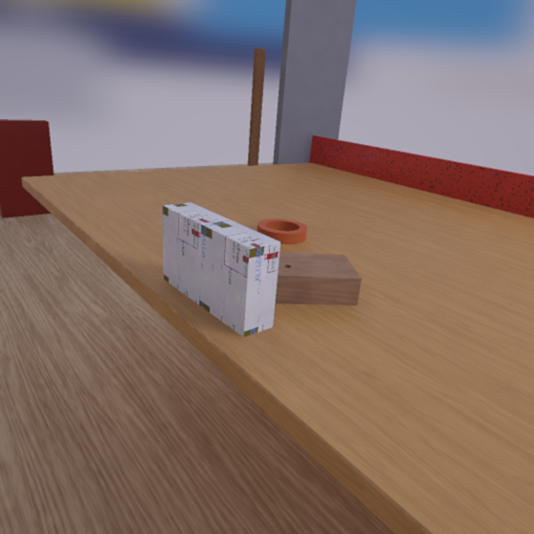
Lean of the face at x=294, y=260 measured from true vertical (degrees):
89
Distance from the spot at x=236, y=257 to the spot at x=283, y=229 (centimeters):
47.3
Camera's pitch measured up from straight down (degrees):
68
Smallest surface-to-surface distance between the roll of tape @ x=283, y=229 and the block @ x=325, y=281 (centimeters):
17.5
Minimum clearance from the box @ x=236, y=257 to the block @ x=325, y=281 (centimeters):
2.5
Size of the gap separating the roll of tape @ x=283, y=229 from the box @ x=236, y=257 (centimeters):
23.6
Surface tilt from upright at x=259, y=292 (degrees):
0
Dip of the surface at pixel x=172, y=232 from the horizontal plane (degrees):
90
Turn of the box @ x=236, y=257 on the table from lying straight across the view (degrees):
50
